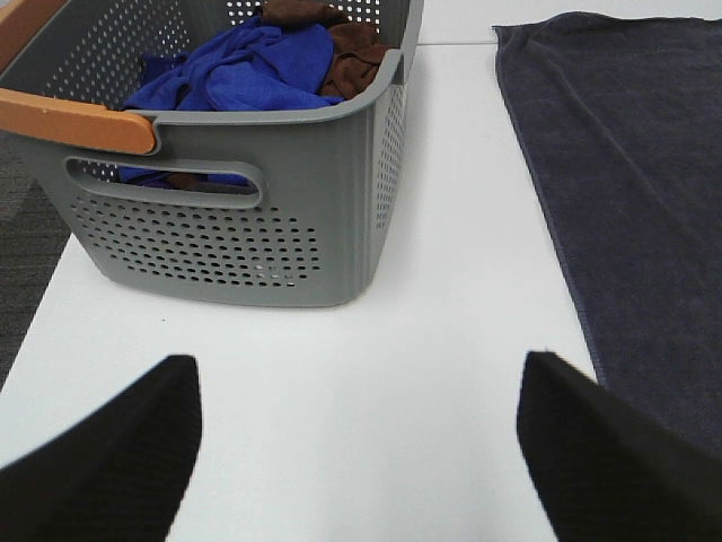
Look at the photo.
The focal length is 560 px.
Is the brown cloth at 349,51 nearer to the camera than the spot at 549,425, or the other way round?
The spot at 549,425.
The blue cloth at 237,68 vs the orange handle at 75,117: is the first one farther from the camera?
Yep.
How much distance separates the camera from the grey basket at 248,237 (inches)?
14.4 in.
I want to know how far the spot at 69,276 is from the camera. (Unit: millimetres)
464 mm.
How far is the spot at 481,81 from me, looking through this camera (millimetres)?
635 mm.
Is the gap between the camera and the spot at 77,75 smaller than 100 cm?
Yep.
